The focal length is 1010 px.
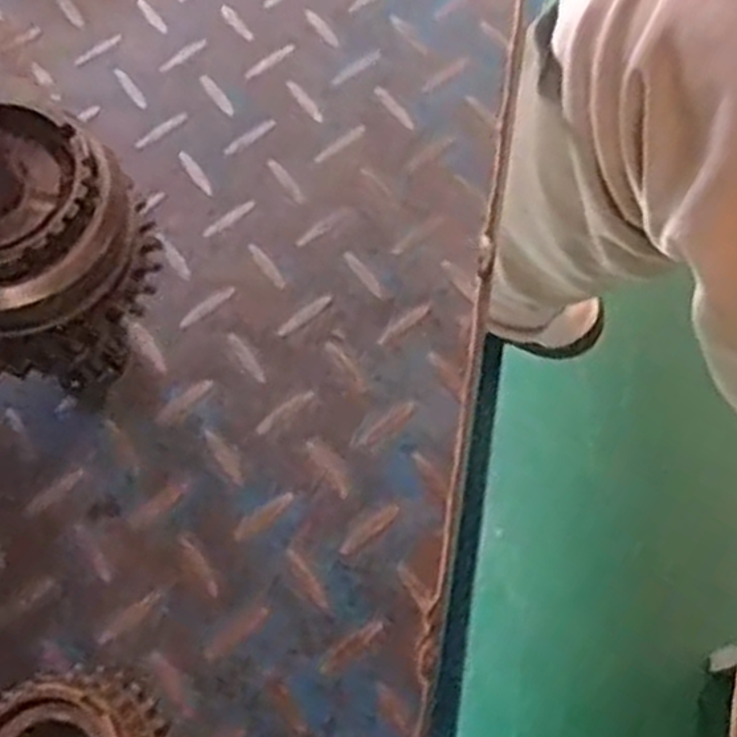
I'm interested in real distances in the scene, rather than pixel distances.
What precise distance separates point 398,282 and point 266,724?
16.8 centimetres

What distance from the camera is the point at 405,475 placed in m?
0.363

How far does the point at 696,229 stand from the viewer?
0.379 m

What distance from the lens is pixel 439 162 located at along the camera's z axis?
41.6 cm

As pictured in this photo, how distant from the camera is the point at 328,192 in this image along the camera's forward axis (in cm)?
41.5

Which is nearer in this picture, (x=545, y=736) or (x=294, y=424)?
(x=294, y=424)

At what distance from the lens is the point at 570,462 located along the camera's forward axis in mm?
1058

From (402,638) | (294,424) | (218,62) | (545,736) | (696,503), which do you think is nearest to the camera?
(402,638)

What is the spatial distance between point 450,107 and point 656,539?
0.726 m

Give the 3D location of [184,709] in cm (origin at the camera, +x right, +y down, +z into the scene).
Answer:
(-6.0, 11.2, 33.9)

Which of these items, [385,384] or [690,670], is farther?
[690,670]

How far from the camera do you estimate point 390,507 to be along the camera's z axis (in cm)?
35.9

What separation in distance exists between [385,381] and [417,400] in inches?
0.56

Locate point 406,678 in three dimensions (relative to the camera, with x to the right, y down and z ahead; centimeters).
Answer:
(1.3, 10.2, 33.6)

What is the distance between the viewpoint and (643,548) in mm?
1030

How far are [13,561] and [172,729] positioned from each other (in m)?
0.086

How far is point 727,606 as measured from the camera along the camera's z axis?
3.303ft

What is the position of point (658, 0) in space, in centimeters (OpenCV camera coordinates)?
(10.4, -13.1, 35.5)

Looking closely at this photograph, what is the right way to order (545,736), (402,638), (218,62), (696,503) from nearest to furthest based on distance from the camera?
(402,638), (218,62), (545,736), (696,503)

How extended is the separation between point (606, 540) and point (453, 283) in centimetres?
70.5

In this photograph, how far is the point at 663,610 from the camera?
3.294ft

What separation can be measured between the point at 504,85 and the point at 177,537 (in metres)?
0.228

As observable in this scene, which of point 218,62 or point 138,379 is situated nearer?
point 138,379
